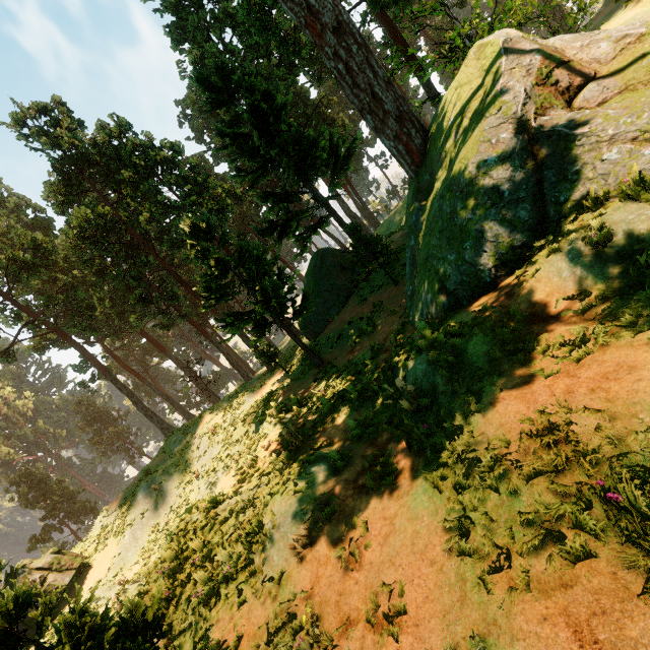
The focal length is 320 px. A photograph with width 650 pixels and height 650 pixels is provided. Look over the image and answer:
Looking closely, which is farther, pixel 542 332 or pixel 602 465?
pixel 542 332

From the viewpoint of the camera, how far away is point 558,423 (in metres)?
3.67

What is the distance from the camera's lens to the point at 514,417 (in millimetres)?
4258

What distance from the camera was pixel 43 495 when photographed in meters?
49.0

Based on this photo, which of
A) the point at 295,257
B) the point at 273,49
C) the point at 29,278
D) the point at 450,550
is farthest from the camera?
the point at 273,49

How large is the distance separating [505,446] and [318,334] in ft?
47.6

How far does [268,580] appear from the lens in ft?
19.8

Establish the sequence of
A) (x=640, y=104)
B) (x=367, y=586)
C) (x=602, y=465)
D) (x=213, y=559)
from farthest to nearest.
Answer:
(x=213, y=559)
(x=640, y=104)
(x=367, y=586)
(x=602, y=465)

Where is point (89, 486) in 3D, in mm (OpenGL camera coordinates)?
(-51681, -35607, -71438)

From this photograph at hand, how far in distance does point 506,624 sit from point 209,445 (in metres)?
23.5

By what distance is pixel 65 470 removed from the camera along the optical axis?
70.6 m

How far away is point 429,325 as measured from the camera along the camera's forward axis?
8.36 metres

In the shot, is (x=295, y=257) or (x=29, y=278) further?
(x=29, y=278)

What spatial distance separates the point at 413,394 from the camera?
22.5 feet

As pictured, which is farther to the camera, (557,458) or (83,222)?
(83,222)

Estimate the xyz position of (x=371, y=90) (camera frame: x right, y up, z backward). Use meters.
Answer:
(1.71, 8.66, -12.02)

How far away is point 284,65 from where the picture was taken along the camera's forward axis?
118ft

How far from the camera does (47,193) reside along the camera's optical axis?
3350 cm

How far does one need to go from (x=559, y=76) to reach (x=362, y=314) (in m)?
10.4

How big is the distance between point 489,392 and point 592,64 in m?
7.98

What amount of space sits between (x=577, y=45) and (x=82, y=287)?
154 feet

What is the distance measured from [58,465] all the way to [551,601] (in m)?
93.4

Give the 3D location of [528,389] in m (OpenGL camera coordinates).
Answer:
(2.80, -0.89, -4.46)
